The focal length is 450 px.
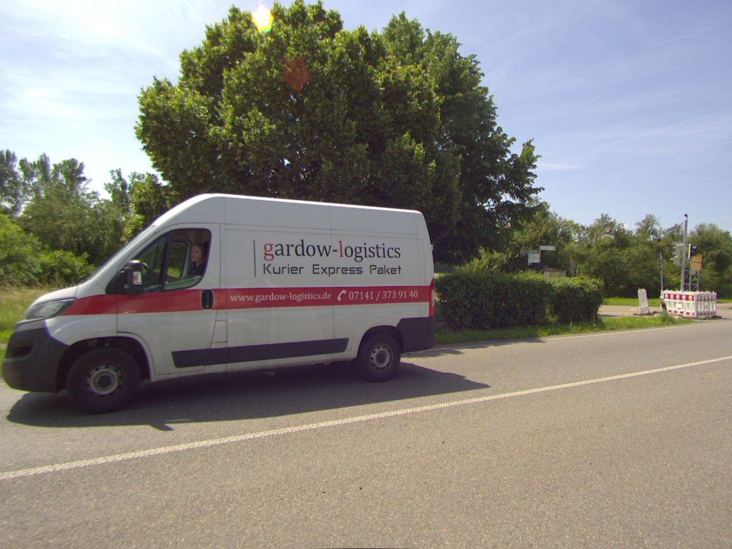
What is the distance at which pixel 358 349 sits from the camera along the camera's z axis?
6.35 metres

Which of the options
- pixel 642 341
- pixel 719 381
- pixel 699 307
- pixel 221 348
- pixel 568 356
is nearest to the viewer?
pixel 221 348

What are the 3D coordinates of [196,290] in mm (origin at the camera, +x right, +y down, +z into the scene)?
(-1979, 178, 5251)

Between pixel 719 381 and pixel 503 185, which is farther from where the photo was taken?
pixel 503 185

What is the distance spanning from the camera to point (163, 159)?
11.6m

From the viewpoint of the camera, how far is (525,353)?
877 cm

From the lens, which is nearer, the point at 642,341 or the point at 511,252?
the point at 642,341

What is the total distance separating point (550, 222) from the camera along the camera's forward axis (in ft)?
104

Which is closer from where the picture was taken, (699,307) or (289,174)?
(289,174)

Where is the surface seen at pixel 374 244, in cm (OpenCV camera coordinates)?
(11, -42, 649)

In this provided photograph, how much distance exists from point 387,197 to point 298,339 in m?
9.19

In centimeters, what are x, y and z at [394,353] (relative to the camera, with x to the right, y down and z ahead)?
(42, 112, 664)

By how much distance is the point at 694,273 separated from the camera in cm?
4284

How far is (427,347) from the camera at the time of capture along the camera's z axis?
269 inches

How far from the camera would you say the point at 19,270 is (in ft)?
53.3

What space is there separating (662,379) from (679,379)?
25cm

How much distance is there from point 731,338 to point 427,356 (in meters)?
9.51

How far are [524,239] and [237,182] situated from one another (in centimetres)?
2472

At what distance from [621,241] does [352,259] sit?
38.9m

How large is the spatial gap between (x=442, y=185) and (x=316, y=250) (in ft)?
30.5

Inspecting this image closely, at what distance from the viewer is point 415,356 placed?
269 inches

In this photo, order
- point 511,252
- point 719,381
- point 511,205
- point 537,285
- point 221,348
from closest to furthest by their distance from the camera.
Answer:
point 221,348 < point 719,381 < point 537,285 < point 511,205 < point 511,252

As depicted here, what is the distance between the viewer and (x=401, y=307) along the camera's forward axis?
6648 millimetres
